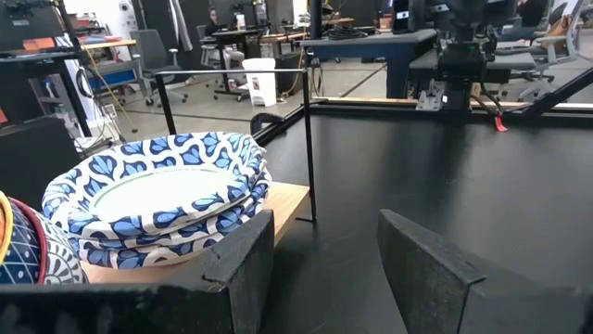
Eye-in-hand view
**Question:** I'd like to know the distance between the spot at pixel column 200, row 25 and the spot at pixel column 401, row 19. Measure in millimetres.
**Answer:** That's roughly 4171 millimeters.

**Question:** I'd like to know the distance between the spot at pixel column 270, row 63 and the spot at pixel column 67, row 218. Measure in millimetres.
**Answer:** That's roughly 3560 millimeters.

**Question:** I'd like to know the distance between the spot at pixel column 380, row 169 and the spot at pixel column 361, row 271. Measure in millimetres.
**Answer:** That's roughly 229 millimeters.

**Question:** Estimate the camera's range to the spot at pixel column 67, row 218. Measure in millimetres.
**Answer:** Roughly 212 millimeters from the viewpoint.

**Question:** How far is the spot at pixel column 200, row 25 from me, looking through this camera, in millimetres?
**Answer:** About 4036 millimeters from the camera.

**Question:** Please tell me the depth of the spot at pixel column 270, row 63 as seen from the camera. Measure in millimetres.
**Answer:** It's roughly 3527 millimeters from the lens.

